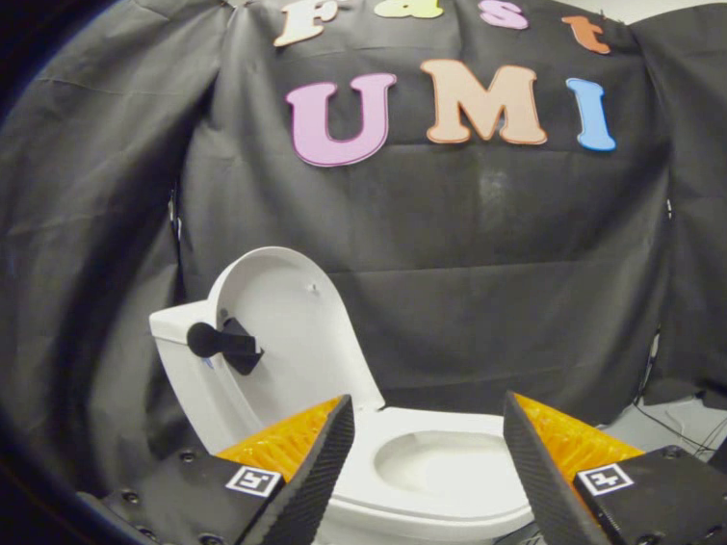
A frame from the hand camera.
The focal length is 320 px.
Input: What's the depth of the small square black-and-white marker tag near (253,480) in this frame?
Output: 7.0 cm.
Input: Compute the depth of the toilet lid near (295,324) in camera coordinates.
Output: 56.1 cm.
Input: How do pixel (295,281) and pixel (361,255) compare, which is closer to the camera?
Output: Pixel (295,281).
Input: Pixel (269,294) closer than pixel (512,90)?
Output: Yep.
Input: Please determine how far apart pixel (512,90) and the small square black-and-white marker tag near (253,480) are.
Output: 97.7 cm.
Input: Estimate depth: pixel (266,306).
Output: 50.4 cm.
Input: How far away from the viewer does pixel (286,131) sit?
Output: 81.0 cm.
